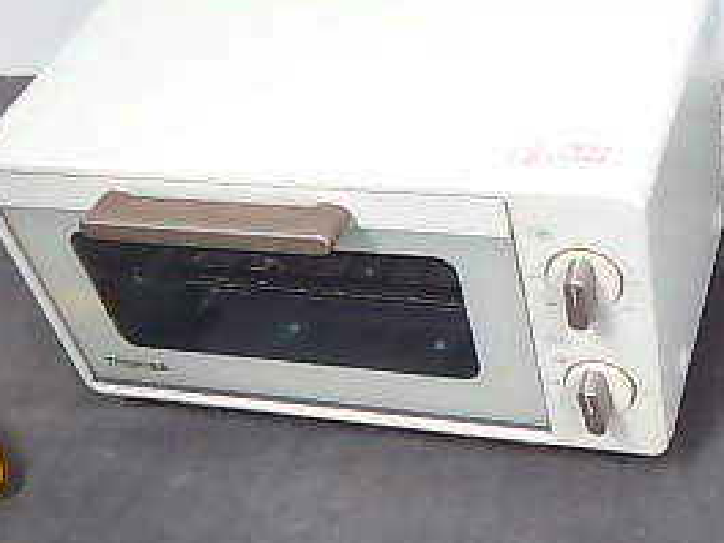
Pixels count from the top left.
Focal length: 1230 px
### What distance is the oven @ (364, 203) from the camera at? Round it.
23 in

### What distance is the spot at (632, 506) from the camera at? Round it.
26 in

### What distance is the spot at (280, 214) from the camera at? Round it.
23 in

